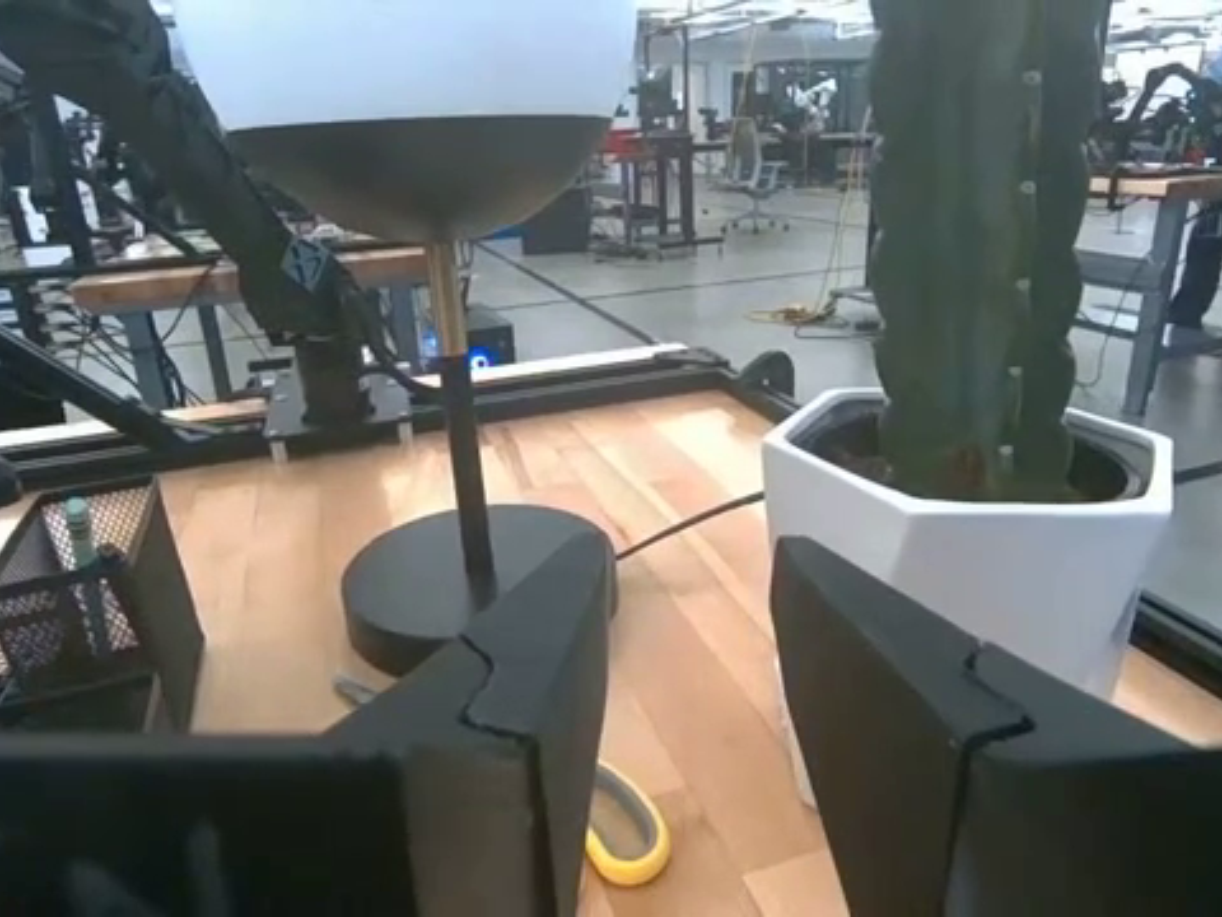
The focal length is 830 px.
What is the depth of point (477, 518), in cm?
45.2
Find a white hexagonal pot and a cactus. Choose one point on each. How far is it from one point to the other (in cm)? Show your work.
White hexagonal pot: pixel (1027, 571), depth ≈ 25.1 cm
Cactus: pixel (986, 64), depth ≈ 24.1 cm
Offset across the image ≈ 15.2 cm
Depth offset = 25.1 - 24.1 = 1.0 cm
Distance = √(offset across the image² + depth offset²) = √(15.2² + 1.0²) = 15.2 cm
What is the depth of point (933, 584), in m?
0.256
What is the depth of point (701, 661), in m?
0.416
